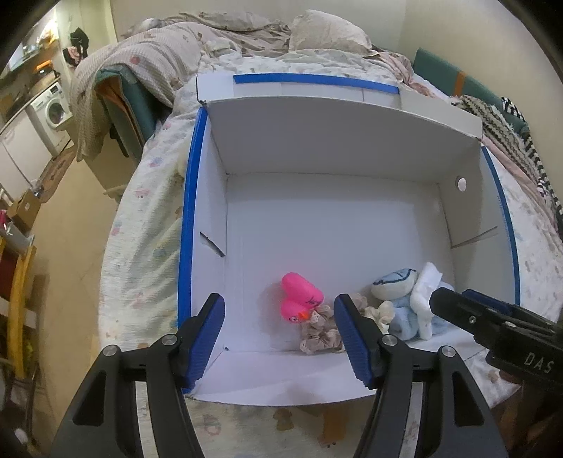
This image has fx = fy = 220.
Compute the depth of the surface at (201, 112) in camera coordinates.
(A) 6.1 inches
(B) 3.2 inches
A
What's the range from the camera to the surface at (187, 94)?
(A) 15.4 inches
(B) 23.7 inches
A
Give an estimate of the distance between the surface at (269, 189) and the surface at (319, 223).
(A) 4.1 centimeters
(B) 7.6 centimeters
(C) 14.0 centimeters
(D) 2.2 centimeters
B
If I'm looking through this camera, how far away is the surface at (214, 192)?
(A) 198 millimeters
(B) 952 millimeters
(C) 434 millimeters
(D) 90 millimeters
A
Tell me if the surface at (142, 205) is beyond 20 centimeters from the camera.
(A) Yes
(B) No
A
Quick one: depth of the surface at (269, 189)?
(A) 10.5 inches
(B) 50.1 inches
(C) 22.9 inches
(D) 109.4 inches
A
